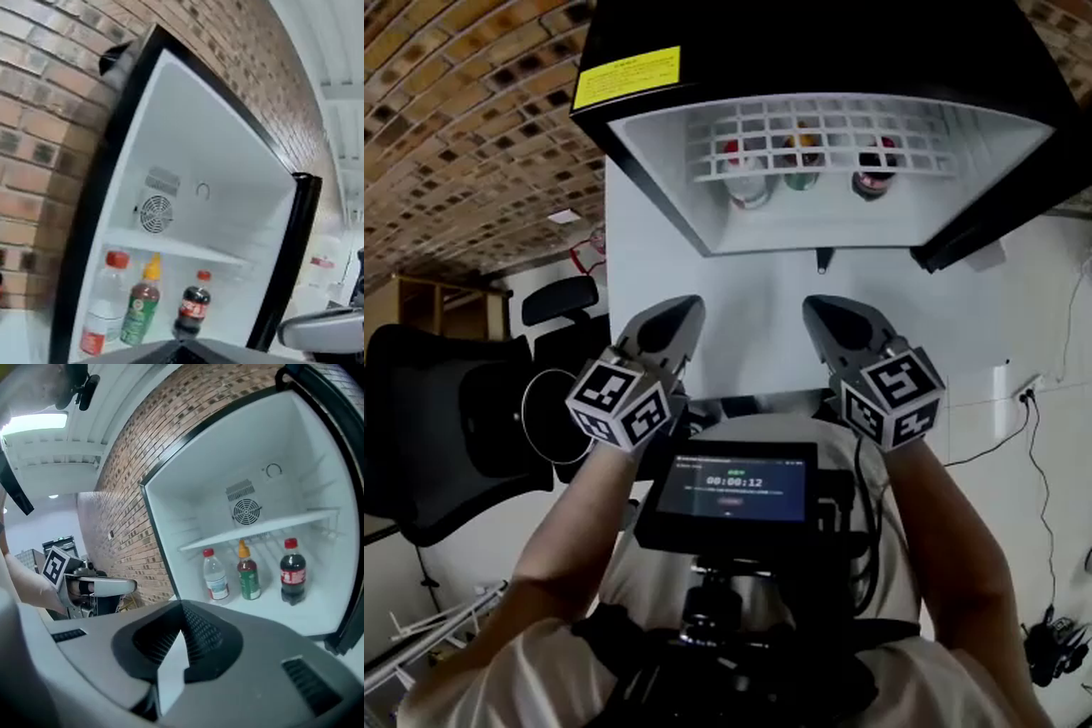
Which is the closer of the two, the spot at pixel (53, 148) or the spot at pixel (313, 156)?
A: the spot at pixel (313, 156)
B: the spot at pixel (53, 148)
-> B
Now find how far the spot at pixel (66, 54) is from the spot at pixel (323, 301).
A: 93.4 cm
B: 197.8 cm
C: 419.1 cm
-> B
Depth to the spot at pixel (331, 256), please.
A: 259.9 cm
B: 137.8 cm
C: 490.4 cm
D: 925.3 cm
-> B
